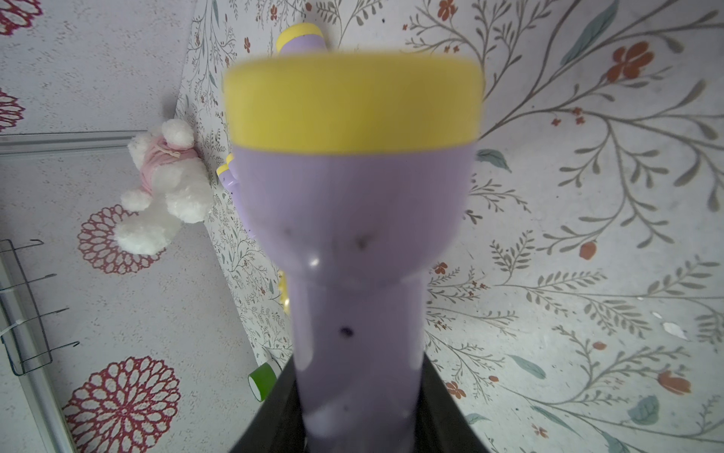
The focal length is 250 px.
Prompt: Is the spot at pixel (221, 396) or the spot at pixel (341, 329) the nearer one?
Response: spot at pixel (341, 329)

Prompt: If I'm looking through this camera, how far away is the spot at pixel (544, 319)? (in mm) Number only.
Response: 181

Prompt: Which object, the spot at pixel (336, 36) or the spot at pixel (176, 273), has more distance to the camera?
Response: spot at pixel (176, 273)

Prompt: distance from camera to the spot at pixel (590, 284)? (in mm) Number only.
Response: 158

